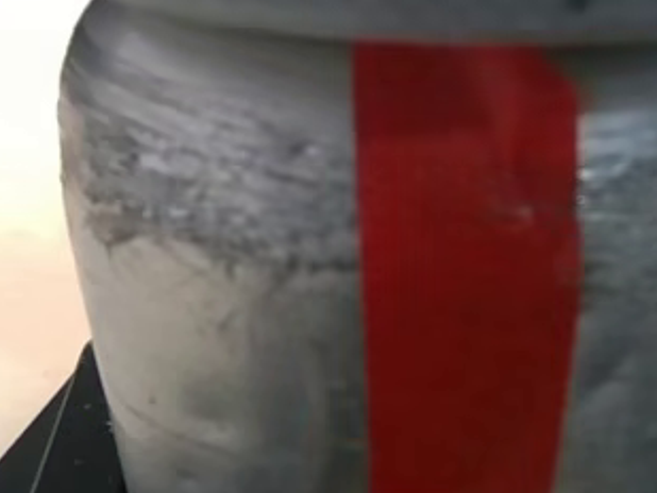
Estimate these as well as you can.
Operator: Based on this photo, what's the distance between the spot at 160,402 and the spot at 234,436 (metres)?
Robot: 0.006 metres.
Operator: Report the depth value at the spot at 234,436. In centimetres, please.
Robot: 5.4 centimetres.
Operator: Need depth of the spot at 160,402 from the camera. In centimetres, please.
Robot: 5.5 centimetres.
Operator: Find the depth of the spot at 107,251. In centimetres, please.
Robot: 5.6 centimetres.
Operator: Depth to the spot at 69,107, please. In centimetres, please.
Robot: 5.9 centimetres.
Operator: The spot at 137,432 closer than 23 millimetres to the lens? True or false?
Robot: False.
